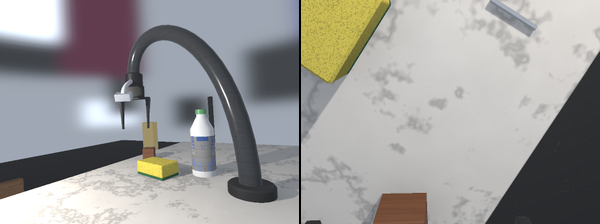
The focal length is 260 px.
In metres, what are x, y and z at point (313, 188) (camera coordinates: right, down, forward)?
(-0.135, 0.075, 0.248)

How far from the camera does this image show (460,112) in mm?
232

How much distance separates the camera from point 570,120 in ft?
2.994

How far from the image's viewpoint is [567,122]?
3.001ft

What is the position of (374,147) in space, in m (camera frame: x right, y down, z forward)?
(-0.070, 0.033, 0.238)

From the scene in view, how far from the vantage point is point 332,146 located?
0.775 feet

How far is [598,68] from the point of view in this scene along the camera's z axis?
0.862 metres

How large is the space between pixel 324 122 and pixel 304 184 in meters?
0.071

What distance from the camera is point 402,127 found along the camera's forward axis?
0.233m

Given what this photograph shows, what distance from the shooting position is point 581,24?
214 mm

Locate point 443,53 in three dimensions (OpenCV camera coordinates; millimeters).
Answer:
(-6, -46, 216)

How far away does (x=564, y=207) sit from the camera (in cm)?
102.5

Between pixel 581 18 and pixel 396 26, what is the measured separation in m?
0.142

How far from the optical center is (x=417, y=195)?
25.0 centimetres
